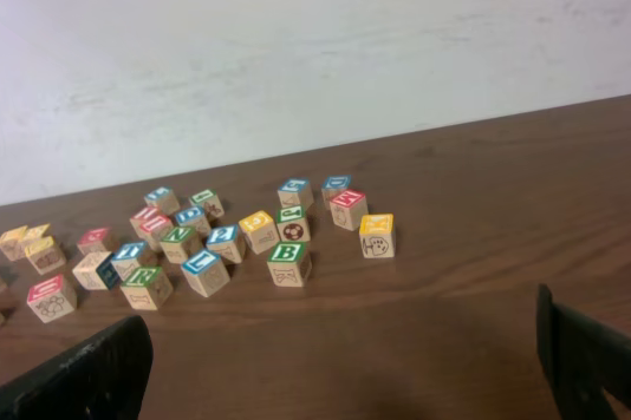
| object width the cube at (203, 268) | 3 cm |
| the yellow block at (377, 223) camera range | 37 cm |
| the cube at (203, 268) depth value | 36 cm |
